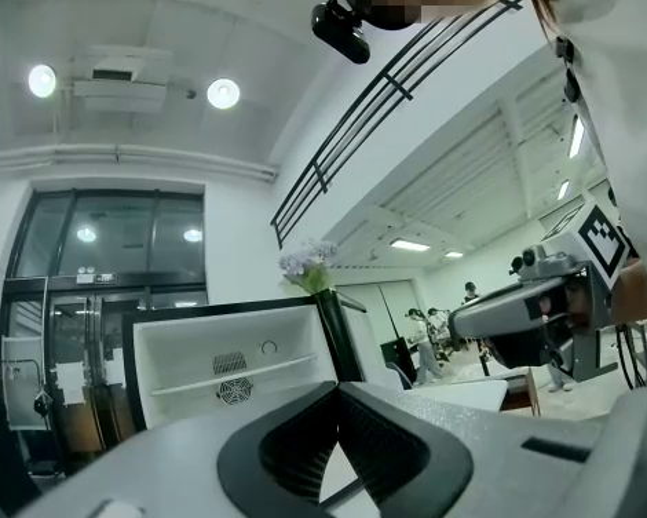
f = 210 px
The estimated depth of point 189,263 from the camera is 3.2 m.
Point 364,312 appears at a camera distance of 0.8 m.
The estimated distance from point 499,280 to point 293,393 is 6.3 m.
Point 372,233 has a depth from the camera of 3.2 m.
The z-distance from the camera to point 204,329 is 0.4 m.
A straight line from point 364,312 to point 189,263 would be 3.4 m long.
